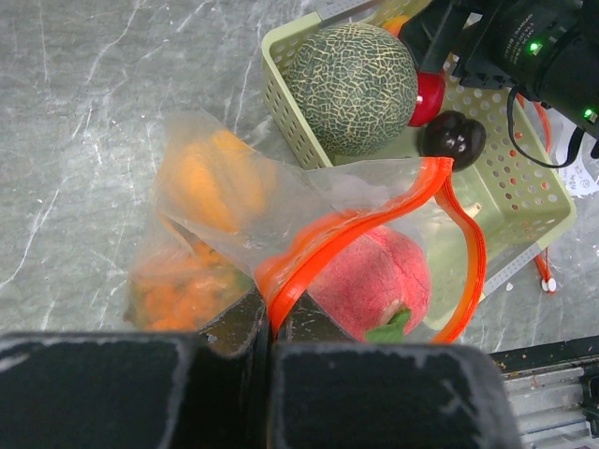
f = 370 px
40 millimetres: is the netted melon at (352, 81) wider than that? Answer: yes
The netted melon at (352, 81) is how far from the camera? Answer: Somewhere near 28.7 centimetres.
